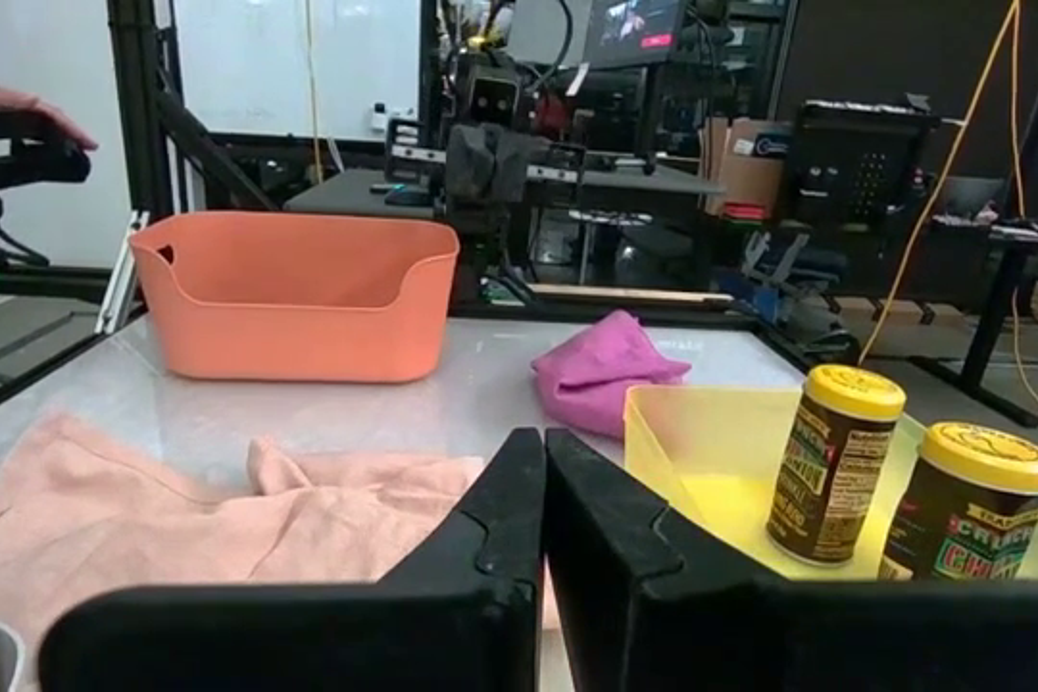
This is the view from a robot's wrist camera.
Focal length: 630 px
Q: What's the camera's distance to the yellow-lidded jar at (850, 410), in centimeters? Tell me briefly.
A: From the viewpoint of this photo, the yellow-lidded jar at (850, 410) is 32.7 cm away.
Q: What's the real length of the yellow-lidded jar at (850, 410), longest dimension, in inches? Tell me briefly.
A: End to end, the yellow-lidded jar at (850, 410) spans about 4.5 in.
